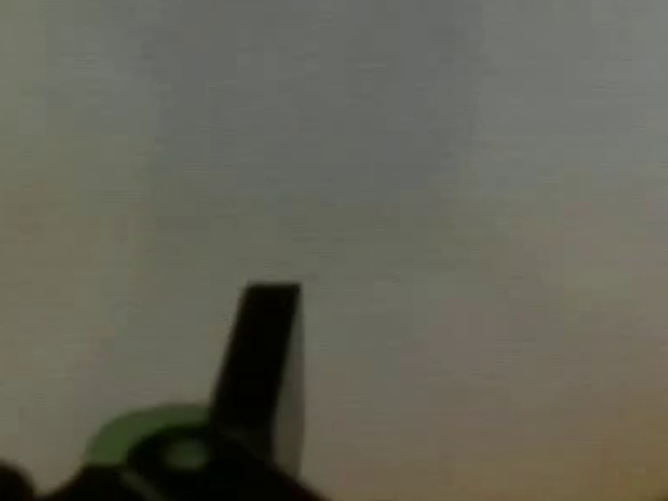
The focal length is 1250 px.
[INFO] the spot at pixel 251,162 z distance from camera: 541 millimetres
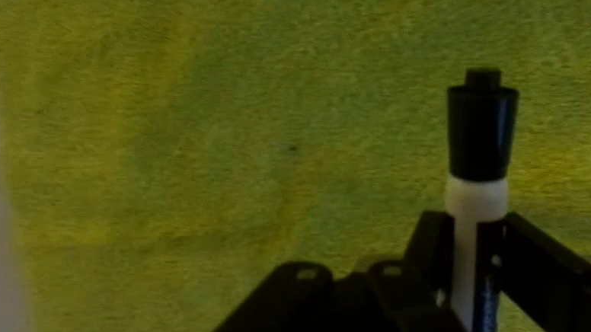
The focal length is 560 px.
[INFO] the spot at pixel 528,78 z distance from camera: 200 millimetres
